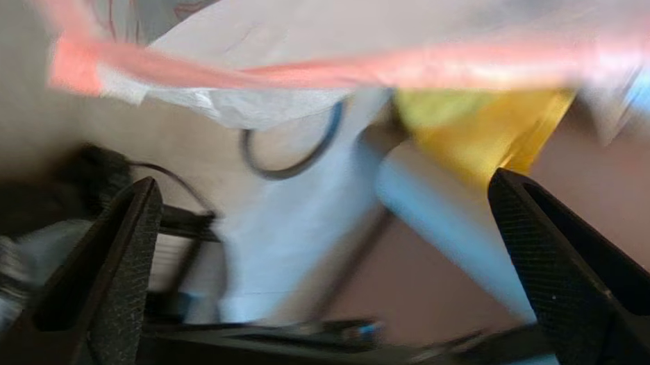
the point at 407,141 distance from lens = 110.6 cm
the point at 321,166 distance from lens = 108.4 cm
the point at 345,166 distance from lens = 116.4 cm
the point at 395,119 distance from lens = 115.7 cm
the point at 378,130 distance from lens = 114.6 cm
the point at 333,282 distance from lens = 137.7 cm
